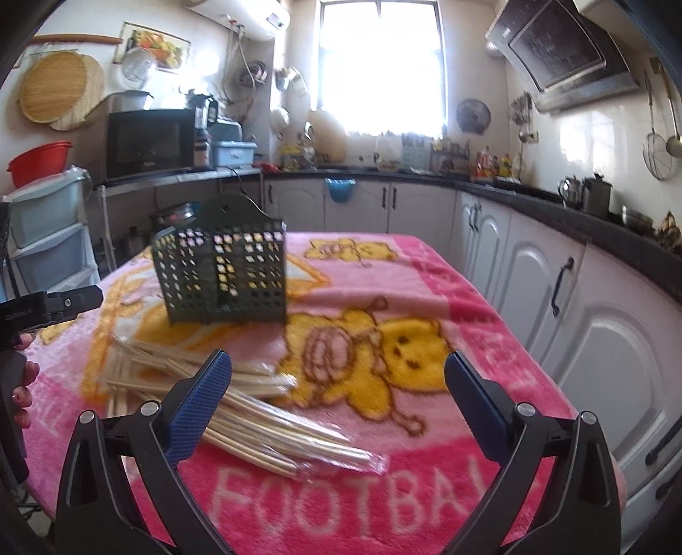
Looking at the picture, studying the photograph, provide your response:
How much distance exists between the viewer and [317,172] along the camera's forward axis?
1.56m

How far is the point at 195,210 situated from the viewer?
113.3 cm

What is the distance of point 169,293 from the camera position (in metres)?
0.29

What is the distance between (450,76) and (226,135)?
1834 millimetres

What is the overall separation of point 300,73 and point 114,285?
90.11 inches

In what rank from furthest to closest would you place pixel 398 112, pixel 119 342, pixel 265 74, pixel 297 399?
1. pixel 398 112
2. pixel 265 74
3. pixel 119 342
4. pixel 297 399

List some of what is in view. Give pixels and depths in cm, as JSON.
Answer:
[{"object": "microwave", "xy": [149, 141], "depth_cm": 68.3}]

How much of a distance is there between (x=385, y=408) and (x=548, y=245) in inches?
21.38

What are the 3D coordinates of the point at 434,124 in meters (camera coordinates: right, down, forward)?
(0.805, -1.307, 1.792)

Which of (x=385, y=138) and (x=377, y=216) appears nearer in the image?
(x=377, y=216)

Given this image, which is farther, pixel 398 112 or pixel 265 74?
pixel 398 112

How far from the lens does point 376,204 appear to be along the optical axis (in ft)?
5.13

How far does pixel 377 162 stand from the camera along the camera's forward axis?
1808 mm

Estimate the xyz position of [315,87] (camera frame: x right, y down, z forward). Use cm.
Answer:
(-20.4, -170.0, 184.2)

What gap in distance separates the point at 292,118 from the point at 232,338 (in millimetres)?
2217

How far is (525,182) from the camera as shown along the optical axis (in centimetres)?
136.3

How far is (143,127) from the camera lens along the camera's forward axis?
0.64 metres

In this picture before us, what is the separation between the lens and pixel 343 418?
0.653 feet
